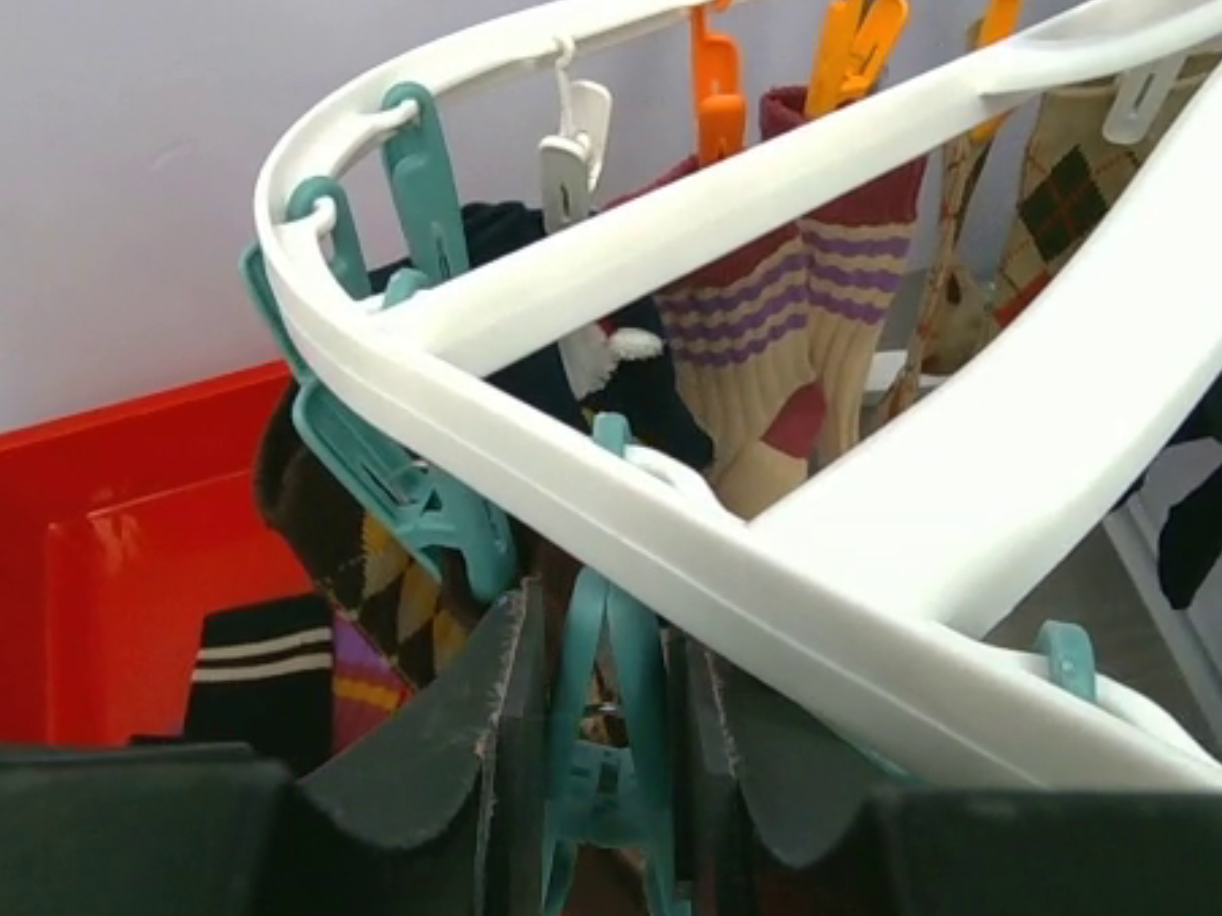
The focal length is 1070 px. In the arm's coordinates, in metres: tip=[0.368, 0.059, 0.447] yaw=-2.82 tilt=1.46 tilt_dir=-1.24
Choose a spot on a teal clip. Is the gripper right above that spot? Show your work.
Teal clip: pixel (605, 792)
Going straight down, the gripper lands at: (623, 628)
Error right in the picture ≈ -0.002 m
Error up in the picture ≈ -0.025 m
Picture right, in the arm's axes = (cos(yaw), sin(yaw)) = (cos(-2.82), sin(-2.82)) = (-0.949, -0.316)
Picture up, in the arm's axes = (-sin(yaw), cos(yaw)) = (0.316, -0.949)
Move = error right · picture right + error up · picture up = -0.002 · (-0.949, -0.316) + (-0.025) · (0.316, -0.949) = (-0.006, 0.024) m
Target = tip + move = (0.368, 0.059) + (-0.006, 0.024) = (0.362, 0.083) m
Length of the move = √((-0.006)² + 0.024²) = 0.025 m
Lined up (within 0.02 m)? 0.025 ≥ 0.02, so no
